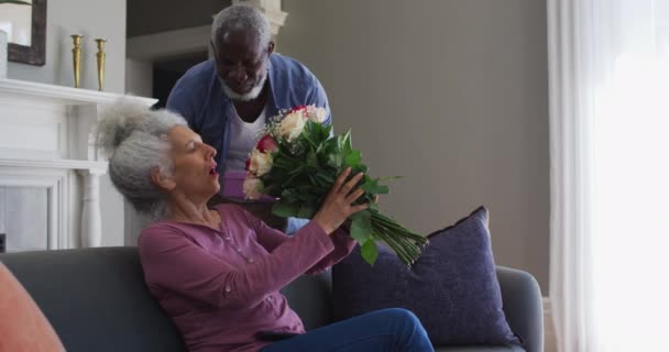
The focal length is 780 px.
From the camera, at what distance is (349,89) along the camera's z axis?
4766 millimetres

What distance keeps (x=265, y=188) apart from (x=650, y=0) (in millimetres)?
2685

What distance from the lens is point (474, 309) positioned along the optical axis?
98.2 inches

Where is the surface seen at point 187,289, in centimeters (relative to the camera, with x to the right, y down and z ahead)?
(-32, 25, 172)

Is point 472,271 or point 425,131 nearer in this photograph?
point 472,271

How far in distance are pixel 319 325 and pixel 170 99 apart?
891 mm

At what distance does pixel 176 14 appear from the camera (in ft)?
20.6

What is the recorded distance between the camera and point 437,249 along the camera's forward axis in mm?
2605

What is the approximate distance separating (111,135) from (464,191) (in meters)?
2.75

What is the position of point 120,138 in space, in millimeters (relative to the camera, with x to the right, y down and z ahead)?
(-527, -94, 1919)

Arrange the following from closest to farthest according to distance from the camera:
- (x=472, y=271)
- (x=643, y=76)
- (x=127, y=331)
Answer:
(x=127, y=331), (x=472, y=271), (x=643, y=76)

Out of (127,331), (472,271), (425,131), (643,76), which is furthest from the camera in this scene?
(425,131)

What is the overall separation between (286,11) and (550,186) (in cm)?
208

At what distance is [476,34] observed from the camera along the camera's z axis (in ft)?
14.2

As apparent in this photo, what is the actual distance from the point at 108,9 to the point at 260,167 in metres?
3.17

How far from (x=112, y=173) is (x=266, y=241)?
460 millimetres

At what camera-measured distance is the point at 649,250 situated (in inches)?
146

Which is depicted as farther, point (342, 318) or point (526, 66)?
point (526, 66)

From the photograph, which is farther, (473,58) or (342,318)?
(473,58)

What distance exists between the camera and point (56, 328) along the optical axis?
5.12 ft

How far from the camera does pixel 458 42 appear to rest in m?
4.38

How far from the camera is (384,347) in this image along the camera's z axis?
1.76m

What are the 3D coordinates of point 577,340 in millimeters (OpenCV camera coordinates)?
(1221, 828, 3918)
